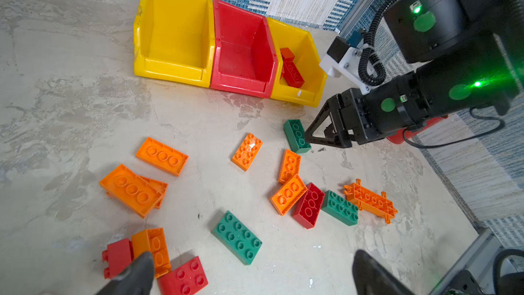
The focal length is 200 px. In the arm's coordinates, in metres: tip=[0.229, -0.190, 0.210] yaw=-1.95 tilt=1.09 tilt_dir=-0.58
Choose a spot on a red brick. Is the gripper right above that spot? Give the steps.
Red brick: at (182, 278)
Where the gripper would land: (194, 277)
Gap right in the image ~ -0.013 m
Gap up in the image ~ -0.002 m
Image right, in the arm's axes = (cos(yaw), sin(yaw)) = (cos(-1.95), sin(-1.95)) = (-0.370, -0.929)
Image up, in the arm's axes = (-sin(yaw), cos(yaw)) = (0.929, -0.370)
Move = gap right * image right + gap up * image up = -0.013 * (-0.370, -0.929) + (-0.002) * (0.929, -0.370) = (0.003, 0.013) m
New position = tip + move = (0.229, -0.190) + (0.003, 0.013) = (0.232, -0.177) m
Distance to move = sqrt(0.003**2 + 0.013**2) = 0.013 m
Lined up (within 0.02 m)? 0.013 < 0.02, so yes
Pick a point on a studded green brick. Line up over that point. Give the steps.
Studded green brick: at (237, 237)
Where the gripper would land: (194, 277)
Gap right in the image ~ 0.050 m
Gap up in the image ~ 0.042 m
Image right, in the arm's axes = (cos(yaw), sin(yaw)) = (cos(-1.95), sin(-1.95)) = (-0.370, -0.929)
Image up, in the arm's axes = (-sin(yaw), cos(yaw)) = (0.929, -0.370)
Move = gap right * image right + gap up * image up = 0.050 * (-0.370, -0.929) + 0.042 * (0.929, -0.370) = (0.021, -0.062) m
New position = tip + move = (0.229, -0.190) + (0.021, -0.062) = (0.250, -0.252) m
Distance to move = sqrt(0.021**2 + (-0.062)**2) = 0.065 m
Lined up to begin with (within 0.02 m)? 0.065 >= 0.02, so no
